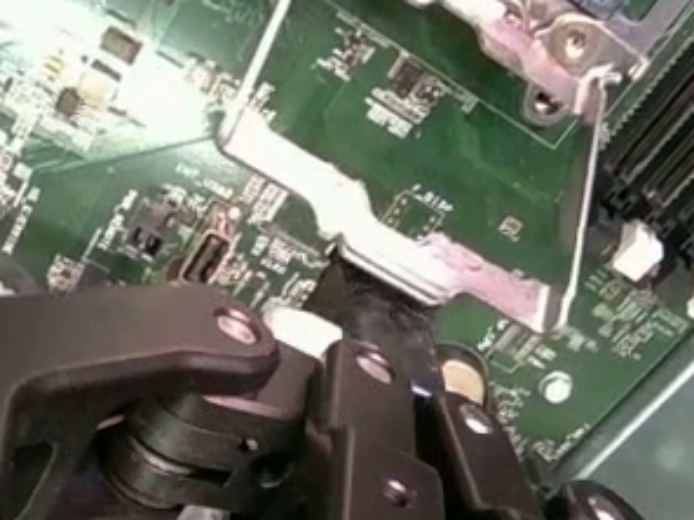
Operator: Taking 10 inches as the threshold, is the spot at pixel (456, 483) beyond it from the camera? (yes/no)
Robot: No.
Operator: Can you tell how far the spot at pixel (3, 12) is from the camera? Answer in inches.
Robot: Close to 7.1 inches.
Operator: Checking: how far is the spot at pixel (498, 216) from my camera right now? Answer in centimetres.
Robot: Depth: 20.3 centimetres.
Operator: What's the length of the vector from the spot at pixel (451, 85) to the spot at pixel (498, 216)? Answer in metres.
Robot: approx 0.030 metres
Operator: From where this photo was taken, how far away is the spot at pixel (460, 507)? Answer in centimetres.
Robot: About 10.7 centimetres from the camera.
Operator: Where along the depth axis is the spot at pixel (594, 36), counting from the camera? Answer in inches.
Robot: Estimated at 7.1 inches.
